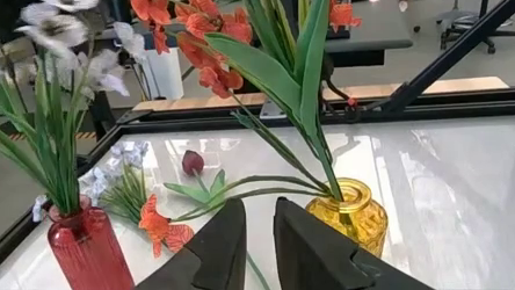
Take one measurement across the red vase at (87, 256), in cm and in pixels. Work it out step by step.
Actual size ≈ 4.8 cm
Edges: (62, 267), (118, 245)
Size in the image = √((118 − 62)² + (267 − 245)²) = 60 px
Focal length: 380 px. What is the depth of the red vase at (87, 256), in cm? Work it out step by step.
Distance from the camera = focal length × actual size / size in the image = 380 × 4.8 / 60 = 30.4 cm
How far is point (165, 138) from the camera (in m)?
0.701
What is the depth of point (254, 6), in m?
0.192
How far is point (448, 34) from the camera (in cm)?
342.2
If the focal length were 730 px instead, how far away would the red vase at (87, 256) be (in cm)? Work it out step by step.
Distance from the camera = focal length × actual size / size in the image = 730 × 4.8 / 60 = 58.4 cm
